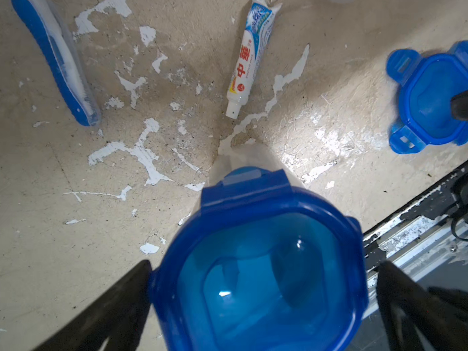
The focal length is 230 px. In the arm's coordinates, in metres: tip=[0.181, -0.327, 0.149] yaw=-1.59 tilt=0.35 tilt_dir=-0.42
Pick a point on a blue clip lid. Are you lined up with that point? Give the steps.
Blue clip lid: pixel (262, 262)
Spot straight below the gripper: (266, 275)
Error right in the image ≈ -0.002 m
Error up in the image ≈ 0.012 m
Image right, in the arm's axes = (cos(yaw), sin(yaw)) = (cos(-1.59), sin(-1.59)) = (-0.019, -1.000)
Image up, in the arm's axes = (-sin(yaw), cos(yaw)) = (1.000, -0.019)
Move = error right * image right + error up * image up = -0.002 * (-0.019, -1.000) + 0.012 * (1.000, -0.019) = (0.012, 0.002) m
Target = tip + move = (0.181, -0.327) + (0.012, 0.002) = (0.193, -0.325) m
Distance to move = sqrt(0.012^2 + 0.002^2) = 0.012 m
Lined up (within 0.02 m)? 0.012 < 0.02, so yes
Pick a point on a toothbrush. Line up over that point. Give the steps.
Toothbrush: pixel (54, 52)
Spot straight below the gripper: (266, 275)
Error right in the image ≈ -0.149 m
Error up in the image ≈ 0.107 m
Image right, in the arm's axes = (cos(yaw), sin(yaw)) = (cos(-1.59), sin(-1.59)) = (-0.019, -1.000)
Image up, in the arm's axes = (-sin(yaw), cos(yaw)) = (1.000, -0.019)
Move = error right * image right + error up * image up = -0.149 * (-0.019, -1.000) + 0.107 * (1.000, -0.019) = (0.110, 0.147) m
Target = tip + move = (0.181, -0.327) + (0.110, 0.147) = (0.291, -0.180) m
Distance to move = sqrt(0.110^2 + 0.147^2) = 0.184 m
Lined up to begin with (within 0.02 m)? 0.184 >= 0.02, so no
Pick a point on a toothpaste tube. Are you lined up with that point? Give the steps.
Toothpaste tube: pixel (250, 59)
Spot straight below the gripper: (266, 275)
Error right in the image ≈ 0.003 m
Error up in the image ≈ 0.104 m
Image right, in the arm's axes = (cos(yaw), sin(yaw)) = (cos(-1.59), sin(-1.59)) = (-0.019, -1.000)
Image up, in the arm's axes = (-sin(yaw), cos(yaw)) = (1.000, -0.019)
Move = error right * image right + error up * image up = 0.003 * (-0.019, -1.000) + 0.104 * (1.000, -0.019) = (0.104, -0.005) m
Target = tip + move = (0.181, -0.327) + (0.104, -0.005) = (0.285, -0.332) m
Distance to move = sqrt(0.104^2 + (-0.005)^2) = 0.104 m
Lined up (within 0.02 m)? 0.104 >= 0.02, so no
